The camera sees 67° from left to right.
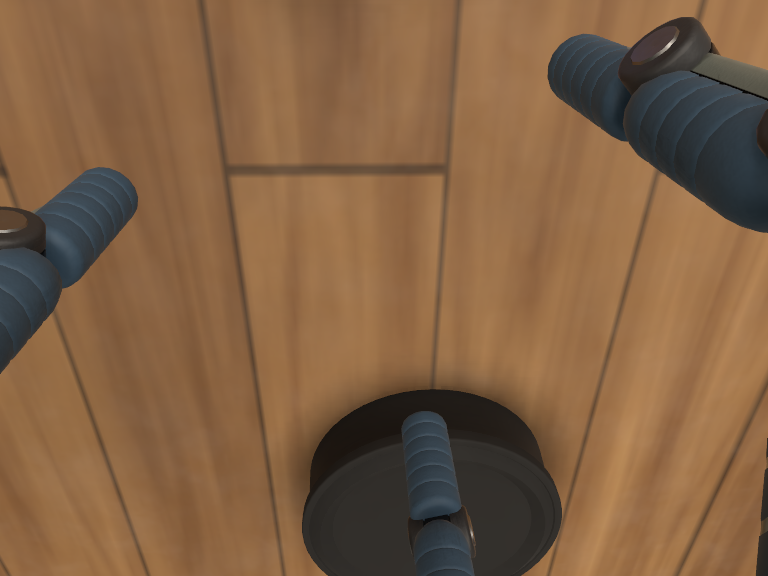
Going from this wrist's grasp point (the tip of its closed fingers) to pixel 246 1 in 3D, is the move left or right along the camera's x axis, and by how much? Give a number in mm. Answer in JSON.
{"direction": "left", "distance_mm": 61}

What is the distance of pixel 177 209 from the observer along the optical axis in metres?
0.327

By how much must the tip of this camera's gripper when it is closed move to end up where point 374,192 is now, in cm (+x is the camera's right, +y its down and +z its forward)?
(-0.1, -4.3, 15.9)

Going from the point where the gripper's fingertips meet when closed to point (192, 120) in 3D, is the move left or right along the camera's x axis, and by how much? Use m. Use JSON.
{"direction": "left", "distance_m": 0.096}

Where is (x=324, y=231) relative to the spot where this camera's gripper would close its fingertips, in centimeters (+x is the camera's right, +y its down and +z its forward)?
(-3.1, -2.2, 17.1)

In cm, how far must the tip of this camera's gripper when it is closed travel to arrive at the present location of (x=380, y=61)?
15.9

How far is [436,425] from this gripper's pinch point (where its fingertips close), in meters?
0.067

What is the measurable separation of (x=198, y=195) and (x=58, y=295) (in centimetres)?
21.9

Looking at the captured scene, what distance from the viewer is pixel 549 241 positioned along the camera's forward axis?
0.346 metres

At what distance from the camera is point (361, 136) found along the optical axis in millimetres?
308

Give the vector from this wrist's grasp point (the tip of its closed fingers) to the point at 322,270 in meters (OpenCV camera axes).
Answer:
(-0.034, 0.000, 0.184)

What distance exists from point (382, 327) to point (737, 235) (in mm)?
223

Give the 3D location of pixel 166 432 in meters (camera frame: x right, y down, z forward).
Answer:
(-0.158, 0.105, 0.418)

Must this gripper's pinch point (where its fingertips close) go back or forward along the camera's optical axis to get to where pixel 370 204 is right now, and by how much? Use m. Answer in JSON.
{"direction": "forward", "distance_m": 0.162}

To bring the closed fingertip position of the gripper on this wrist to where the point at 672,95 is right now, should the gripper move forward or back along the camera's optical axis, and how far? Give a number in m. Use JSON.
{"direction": "back", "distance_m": 0.076}

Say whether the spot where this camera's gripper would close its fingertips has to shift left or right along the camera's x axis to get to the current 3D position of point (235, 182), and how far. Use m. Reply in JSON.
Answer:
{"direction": "left", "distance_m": 0.078}

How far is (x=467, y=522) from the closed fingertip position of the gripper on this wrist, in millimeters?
84

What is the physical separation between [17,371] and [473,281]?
30.7 cm

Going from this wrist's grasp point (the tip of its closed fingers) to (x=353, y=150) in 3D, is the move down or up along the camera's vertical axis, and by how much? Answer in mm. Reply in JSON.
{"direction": "up", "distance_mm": 64}

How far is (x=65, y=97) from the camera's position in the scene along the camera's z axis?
0.960ft
